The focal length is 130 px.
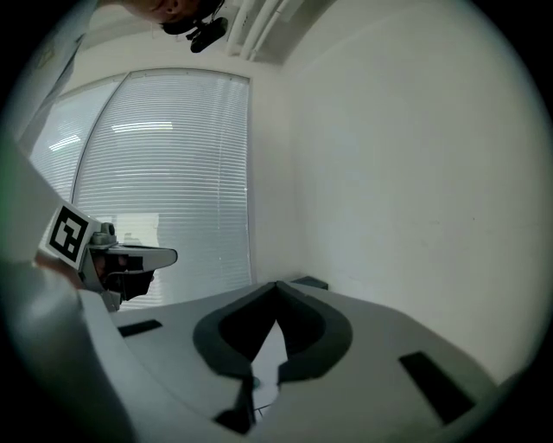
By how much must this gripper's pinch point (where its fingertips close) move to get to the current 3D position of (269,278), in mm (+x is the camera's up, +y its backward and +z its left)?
(-266, -573, 36)

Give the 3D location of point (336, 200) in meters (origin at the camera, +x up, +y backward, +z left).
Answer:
(0.083, -0.519, -0.251)

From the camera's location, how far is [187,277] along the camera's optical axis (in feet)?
1.769

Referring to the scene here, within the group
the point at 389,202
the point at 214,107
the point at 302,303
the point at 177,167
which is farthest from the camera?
the point at 214,107

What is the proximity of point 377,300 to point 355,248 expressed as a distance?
205 mm

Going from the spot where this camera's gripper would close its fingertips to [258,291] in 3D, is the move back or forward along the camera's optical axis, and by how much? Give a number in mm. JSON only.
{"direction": "back", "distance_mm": 18}

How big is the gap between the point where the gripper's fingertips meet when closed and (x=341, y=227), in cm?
48.0

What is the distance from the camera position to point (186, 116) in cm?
56.2

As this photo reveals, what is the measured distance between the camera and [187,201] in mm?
571

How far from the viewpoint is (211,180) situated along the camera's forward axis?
24.66 inches

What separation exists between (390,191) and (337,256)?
12.88 inches

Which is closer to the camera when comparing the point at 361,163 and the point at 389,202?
the point at 389,202

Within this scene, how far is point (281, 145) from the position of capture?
78.2 centimetres

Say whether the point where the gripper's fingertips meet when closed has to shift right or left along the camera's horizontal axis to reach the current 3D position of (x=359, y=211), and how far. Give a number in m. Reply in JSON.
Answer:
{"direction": "right", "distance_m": 0.305}

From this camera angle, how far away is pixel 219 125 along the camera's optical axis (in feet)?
2.133

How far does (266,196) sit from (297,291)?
2.158 ft

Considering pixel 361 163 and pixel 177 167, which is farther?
pixel 177 167

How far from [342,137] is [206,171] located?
2.205ft

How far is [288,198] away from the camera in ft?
2.520

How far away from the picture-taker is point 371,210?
15.24 inches

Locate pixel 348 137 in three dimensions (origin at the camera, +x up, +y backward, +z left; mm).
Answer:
(331, -433, -286)

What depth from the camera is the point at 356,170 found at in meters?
0.424

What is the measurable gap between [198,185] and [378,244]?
2.667 ft

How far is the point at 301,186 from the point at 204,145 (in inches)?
23.43

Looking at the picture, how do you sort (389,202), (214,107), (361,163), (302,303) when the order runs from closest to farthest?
(302,303) < (389,202) < (361,163) < (214,107)

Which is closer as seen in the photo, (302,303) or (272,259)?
(302,303)

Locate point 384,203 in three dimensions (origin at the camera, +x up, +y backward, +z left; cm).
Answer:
(5.1, -34.5, -33.9)
